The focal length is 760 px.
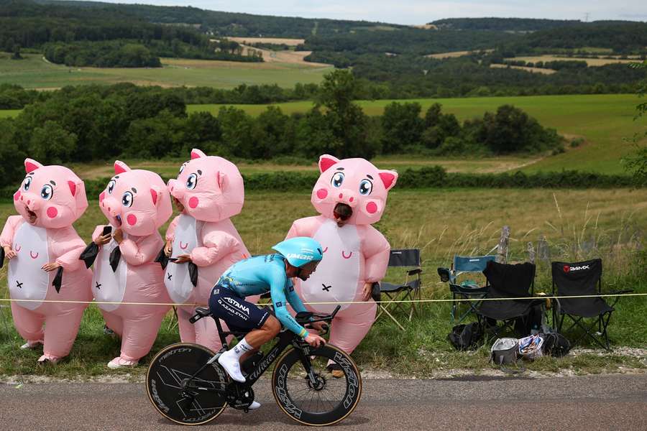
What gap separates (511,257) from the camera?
17.9m

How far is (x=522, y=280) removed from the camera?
27.8 feet

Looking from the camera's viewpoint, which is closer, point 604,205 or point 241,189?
point 241,189

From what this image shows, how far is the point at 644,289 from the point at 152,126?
5931 cm

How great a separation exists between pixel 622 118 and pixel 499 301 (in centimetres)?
6965

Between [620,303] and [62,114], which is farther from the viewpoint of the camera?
[62,114]

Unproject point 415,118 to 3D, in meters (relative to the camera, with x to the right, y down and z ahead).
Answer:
(8.72, -9.19, 71.69)

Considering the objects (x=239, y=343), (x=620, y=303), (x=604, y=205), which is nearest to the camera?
(x=239, y=343)

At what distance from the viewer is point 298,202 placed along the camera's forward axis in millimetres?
43062

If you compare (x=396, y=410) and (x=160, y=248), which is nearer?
(x=396, y=410)

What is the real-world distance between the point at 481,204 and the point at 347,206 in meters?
33.7

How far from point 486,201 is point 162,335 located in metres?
34.3

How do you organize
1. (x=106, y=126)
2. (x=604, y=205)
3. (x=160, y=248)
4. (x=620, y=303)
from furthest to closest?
1. (x=106, y=126)
2. (x=604, y=205)
3. (x=620, y=303)
4. (x=160, y=248)

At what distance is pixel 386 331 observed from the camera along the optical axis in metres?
8.75

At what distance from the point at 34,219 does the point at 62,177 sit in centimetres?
51

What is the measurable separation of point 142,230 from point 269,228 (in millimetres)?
25912

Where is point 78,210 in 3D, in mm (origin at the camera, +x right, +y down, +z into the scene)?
(-2573, -57, 7984)

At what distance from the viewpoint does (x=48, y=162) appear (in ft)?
191

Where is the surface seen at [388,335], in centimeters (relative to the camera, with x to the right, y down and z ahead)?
(74, 136, 866)

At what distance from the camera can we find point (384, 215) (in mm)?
36156

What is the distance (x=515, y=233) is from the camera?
27.6 m

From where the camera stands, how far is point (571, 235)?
23984 millimetres

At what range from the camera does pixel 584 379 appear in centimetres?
721
